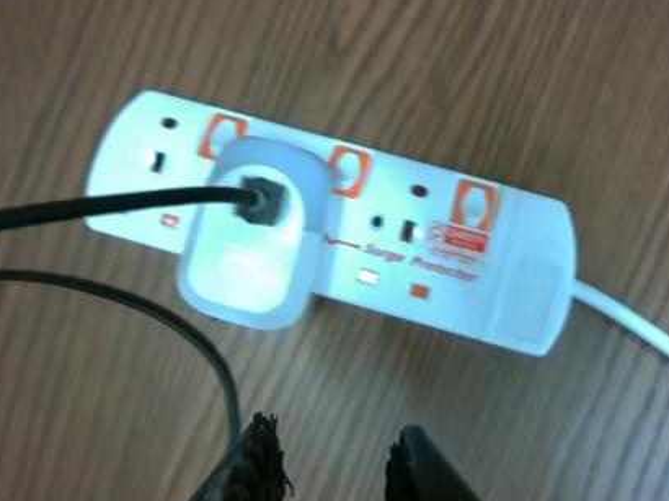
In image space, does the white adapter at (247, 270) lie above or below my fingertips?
above
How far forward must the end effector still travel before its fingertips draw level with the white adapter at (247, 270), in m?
~0.098 meters
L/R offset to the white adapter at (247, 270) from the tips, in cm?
3.7 centimeters left
